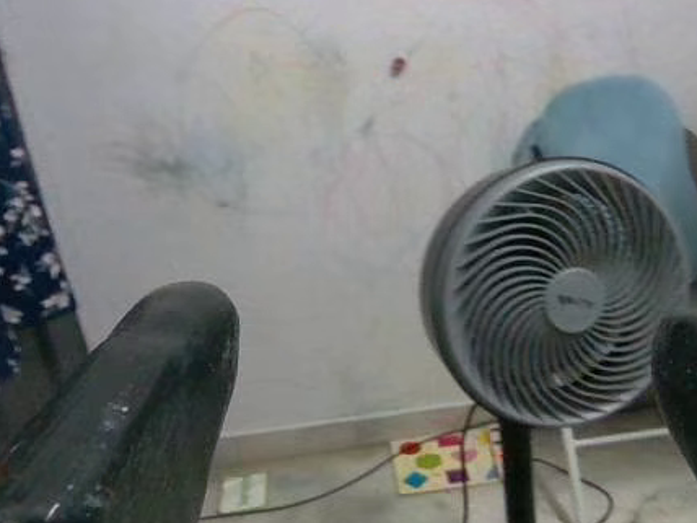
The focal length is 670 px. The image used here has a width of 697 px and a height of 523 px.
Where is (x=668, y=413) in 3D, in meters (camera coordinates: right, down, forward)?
(0.049, 0.023, 0.097)

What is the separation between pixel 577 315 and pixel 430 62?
812mm

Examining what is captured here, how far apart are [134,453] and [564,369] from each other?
0.602 metres

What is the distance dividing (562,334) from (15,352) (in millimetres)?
694

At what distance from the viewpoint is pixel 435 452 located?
1.431m

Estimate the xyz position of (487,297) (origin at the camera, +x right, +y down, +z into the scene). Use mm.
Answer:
(126, 32, 592)

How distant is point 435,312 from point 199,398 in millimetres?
523

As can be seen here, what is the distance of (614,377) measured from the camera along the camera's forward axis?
62.8 cm

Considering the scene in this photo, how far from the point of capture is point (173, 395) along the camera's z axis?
72 millimetres

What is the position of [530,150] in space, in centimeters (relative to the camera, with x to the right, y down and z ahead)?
(35.6, -21.7, 128.8)

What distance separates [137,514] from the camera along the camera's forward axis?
0.214 feet

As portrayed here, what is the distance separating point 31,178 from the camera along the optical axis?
42.79 inches

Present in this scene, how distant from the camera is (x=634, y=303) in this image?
0.625m

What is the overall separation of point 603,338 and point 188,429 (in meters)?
0.605

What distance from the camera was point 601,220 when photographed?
61.5 cm

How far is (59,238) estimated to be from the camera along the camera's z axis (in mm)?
1327

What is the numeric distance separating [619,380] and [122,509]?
642 mm

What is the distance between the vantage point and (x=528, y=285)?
599mm
